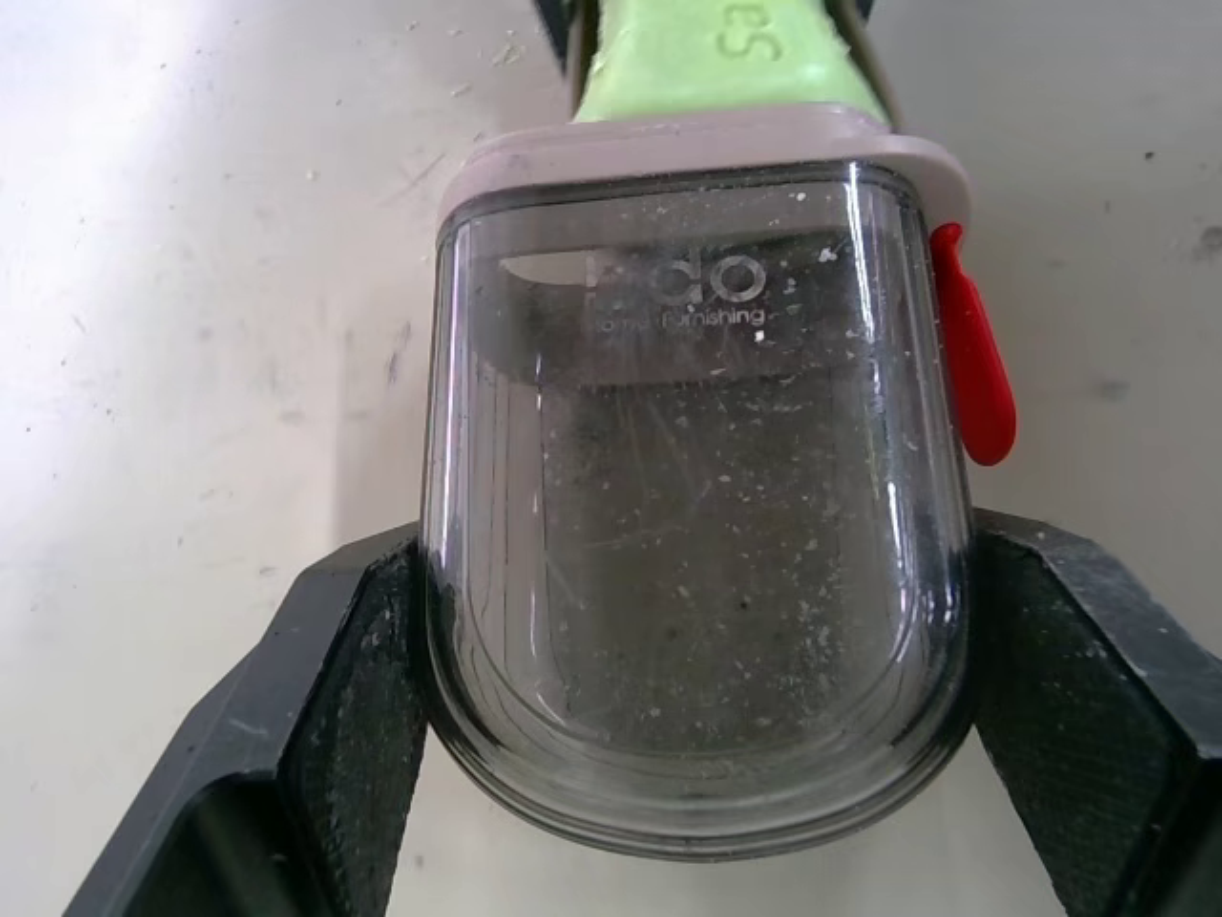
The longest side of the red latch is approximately 31mm.
